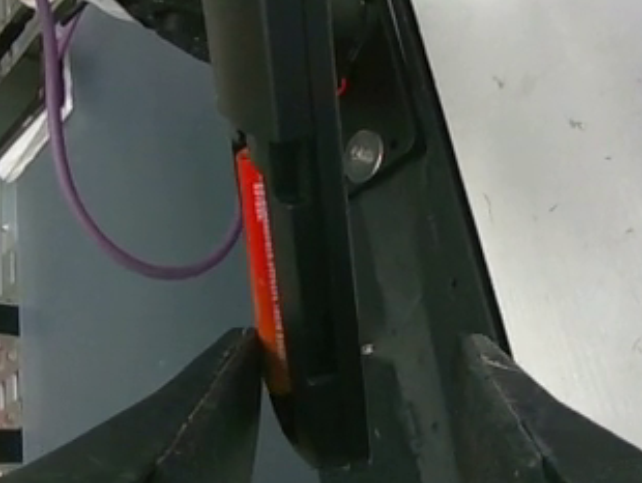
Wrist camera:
Tell me the distance from the viewpoint to the point at column 624, row 425. It's 319 millimetres away.
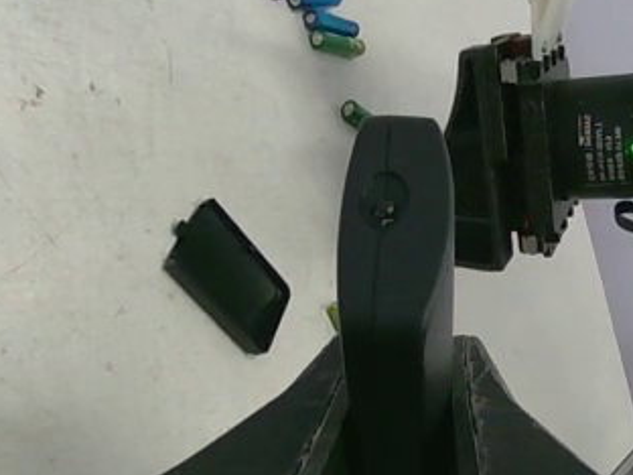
Tell me the distance from the viewpoint to the point at column 423, row 293. It's 87 millimetres away.
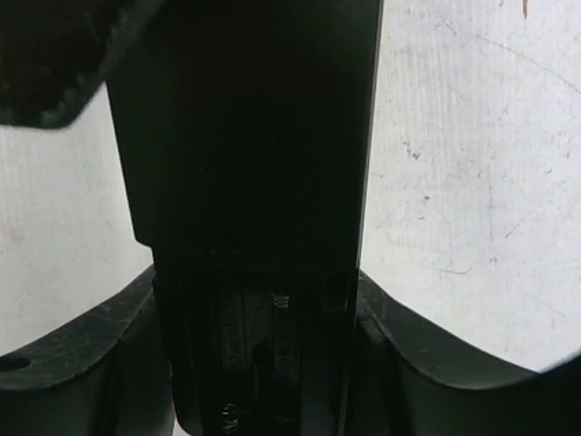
Tell me the distance from the viewpoint to the point at column 338, row 289. It's 100 millimetres away.
